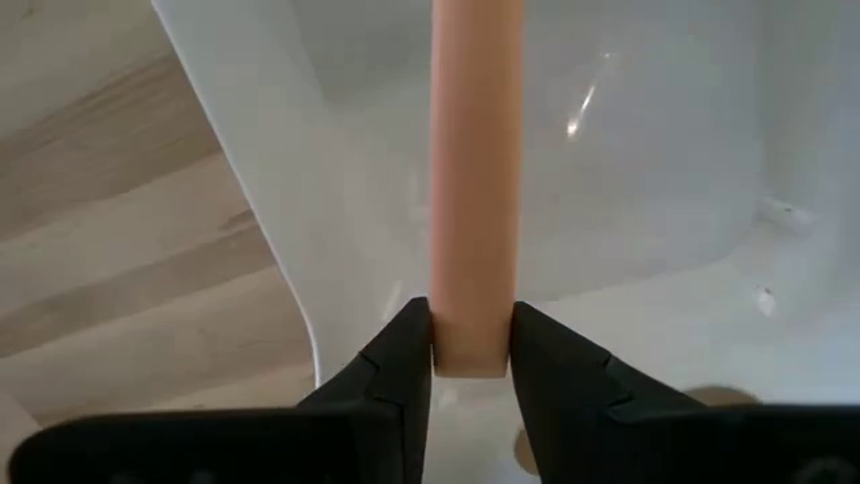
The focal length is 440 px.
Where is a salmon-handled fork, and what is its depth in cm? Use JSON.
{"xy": [476, 175], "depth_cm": 9.5}
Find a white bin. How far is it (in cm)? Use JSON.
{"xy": [645, 202], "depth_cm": 13.9}
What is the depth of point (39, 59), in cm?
14.3
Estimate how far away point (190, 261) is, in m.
0.169
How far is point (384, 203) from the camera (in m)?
0.149
